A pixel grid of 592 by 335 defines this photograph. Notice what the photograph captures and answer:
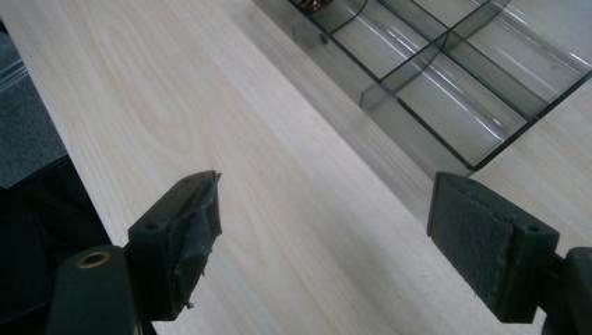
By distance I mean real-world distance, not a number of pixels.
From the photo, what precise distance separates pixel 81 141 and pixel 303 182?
145 mm

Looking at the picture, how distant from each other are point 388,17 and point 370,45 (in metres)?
0.03

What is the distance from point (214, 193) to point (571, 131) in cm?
18.7

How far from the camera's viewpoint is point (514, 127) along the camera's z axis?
0.16 meters

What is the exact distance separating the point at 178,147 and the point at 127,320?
146mm

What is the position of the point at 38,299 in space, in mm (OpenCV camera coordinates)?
(-200, 103, 235)

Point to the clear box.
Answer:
(447,63)

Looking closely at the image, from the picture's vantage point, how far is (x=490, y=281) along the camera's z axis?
71mm

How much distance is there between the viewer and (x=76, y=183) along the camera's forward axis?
29.7 centimetres

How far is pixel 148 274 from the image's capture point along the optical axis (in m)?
0.07

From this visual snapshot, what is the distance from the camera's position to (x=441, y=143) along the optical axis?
159 millimetres

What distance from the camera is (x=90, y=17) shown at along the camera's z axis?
0.752 feet

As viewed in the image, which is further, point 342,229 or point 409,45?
point 409,45

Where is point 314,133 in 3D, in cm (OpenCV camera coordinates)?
(1.1, -2.0, 17.5)

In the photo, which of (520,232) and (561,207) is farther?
(561,207)

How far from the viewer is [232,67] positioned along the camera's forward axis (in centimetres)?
19.8

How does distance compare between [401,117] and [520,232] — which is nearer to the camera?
[520,232]

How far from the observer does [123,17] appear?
225mm
